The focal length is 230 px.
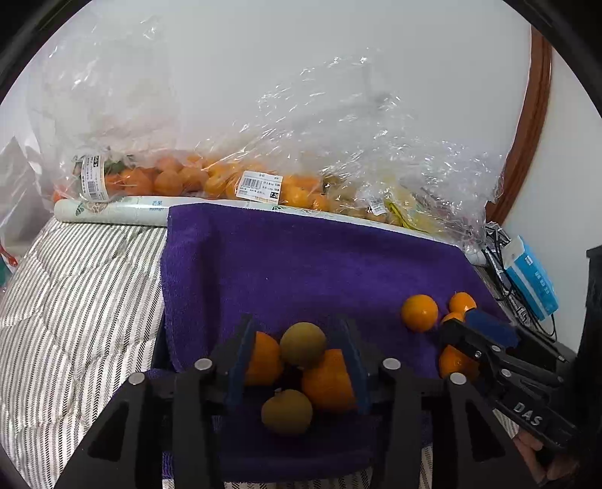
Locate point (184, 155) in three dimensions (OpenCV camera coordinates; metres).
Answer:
(-0.159, -0.150, 0.275)

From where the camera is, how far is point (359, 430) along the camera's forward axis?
11.6cm

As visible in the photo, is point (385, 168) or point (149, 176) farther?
point (385, 168)

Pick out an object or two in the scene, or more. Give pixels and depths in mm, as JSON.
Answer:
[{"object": "purple terry towel", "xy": [301, 263], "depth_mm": 218}, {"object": "round greenish-brown fruit", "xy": [303, 345], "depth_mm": 117}]

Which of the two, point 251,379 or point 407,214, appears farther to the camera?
point 407,214

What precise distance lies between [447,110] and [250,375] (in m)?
0.520

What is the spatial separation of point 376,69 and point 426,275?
0.326m

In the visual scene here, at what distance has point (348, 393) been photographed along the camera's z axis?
11.0 cm

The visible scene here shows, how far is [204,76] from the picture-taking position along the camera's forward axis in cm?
20.7

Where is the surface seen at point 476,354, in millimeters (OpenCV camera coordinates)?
(119, 62, 108)

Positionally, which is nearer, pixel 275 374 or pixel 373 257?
pixel 275 374

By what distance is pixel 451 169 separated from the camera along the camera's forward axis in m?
0.289

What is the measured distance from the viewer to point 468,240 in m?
0.275

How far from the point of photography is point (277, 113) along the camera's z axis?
25.6cm

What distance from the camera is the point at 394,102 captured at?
0.298 metres

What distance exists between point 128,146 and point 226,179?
0.489 feet

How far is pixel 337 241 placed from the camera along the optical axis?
0.235 metres

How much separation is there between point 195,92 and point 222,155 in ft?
0.332
